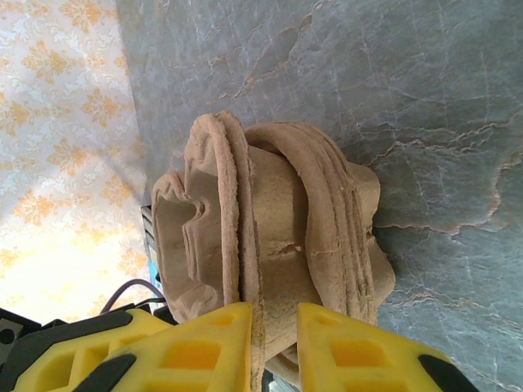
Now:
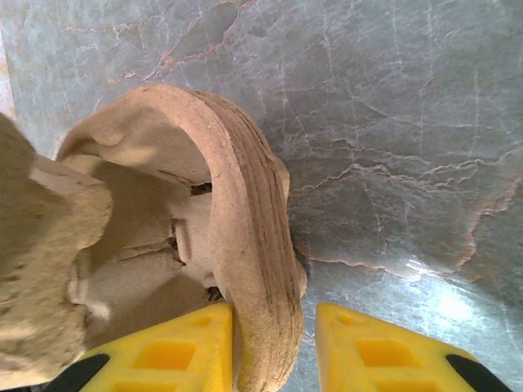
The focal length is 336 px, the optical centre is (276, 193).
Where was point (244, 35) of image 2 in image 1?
[304, 52]
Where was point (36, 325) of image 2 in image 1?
moved
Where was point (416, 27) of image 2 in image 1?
[431, 25]
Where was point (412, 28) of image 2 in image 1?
[428, 26]
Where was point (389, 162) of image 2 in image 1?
[423, 136]
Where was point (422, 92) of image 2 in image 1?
[442, 75]
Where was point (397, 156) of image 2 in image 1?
[428, 130]
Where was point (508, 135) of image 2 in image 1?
[514, 100]
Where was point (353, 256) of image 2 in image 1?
[403, 219]
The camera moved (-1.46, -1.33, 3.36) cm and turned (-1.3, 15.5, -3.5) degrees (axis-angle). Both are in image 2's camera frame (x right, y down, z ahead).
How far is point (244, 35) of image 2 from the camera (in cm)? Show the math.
Match in image 1: (304, 52)
Lens distortion: small
Without the rotation = (304, 52) rotated by (1.3, -15.5, 3.5) degrees = (221, 41)
Parallax in x = 221 − 244 = -23 px
Pixels from centre = 221 − 276 = -55 px
Depth = (focal length × move right − pixels from centre × move ahead) / parallax = (336 × (-1.46) − (-55) × 3.36) / (-23) = (-490.56 − (-184.8)) / (-23) = -305.76 / (-23) = 13.3 cm
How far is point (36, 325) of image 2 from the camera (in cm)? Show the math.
Match in image 1: it moved, so can't triangulate
Estimated depth ≈ 9.0 cm
